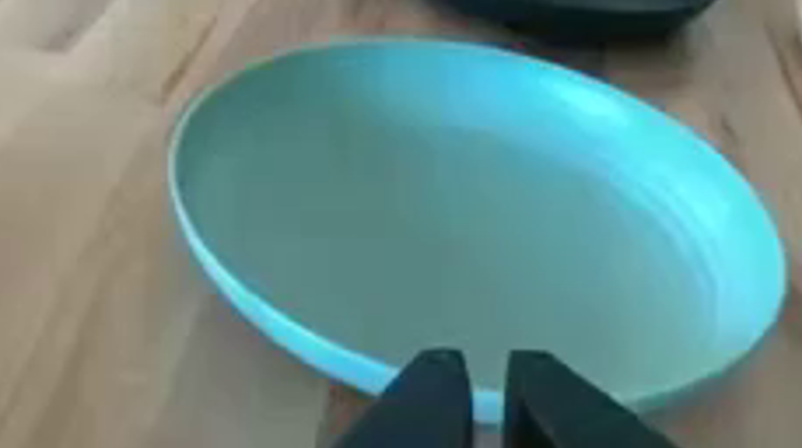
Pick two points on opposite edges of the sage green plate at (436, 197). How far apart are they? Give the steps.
Actual size ~ 19.1 cm
Edges: (171, 151), (774, 311)
Apparent size = sqrt((774 - 171)**2 + (311 - 151)**2) = 624 px
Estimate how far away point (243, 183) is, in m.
0.371
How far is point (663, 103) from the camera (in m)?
0.505
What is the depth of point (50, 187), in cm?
37.8
